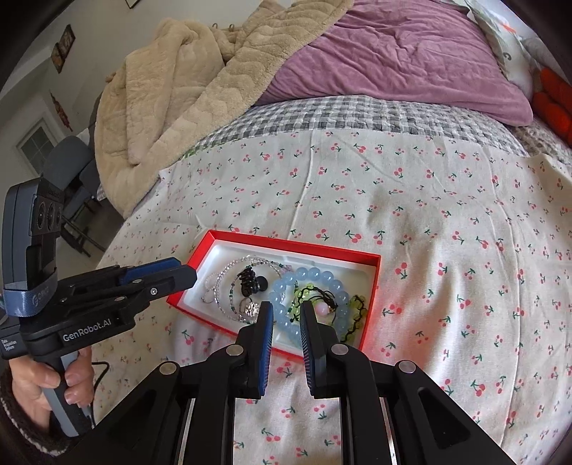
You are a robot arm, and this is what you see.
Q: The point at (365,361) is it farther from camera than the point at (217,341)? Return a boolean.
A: false
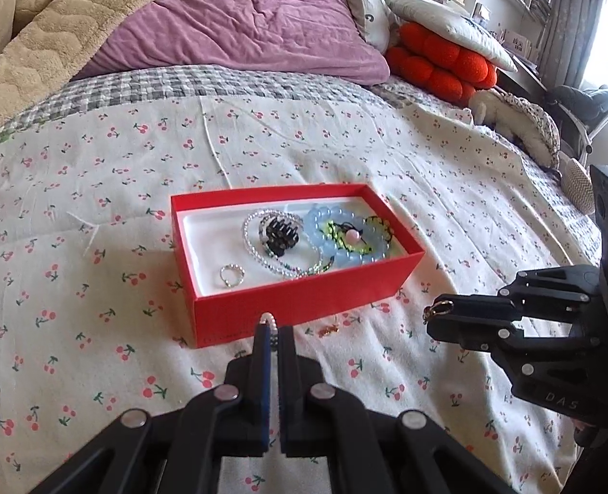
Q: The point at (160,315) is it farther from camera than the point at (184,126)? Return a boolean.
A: false
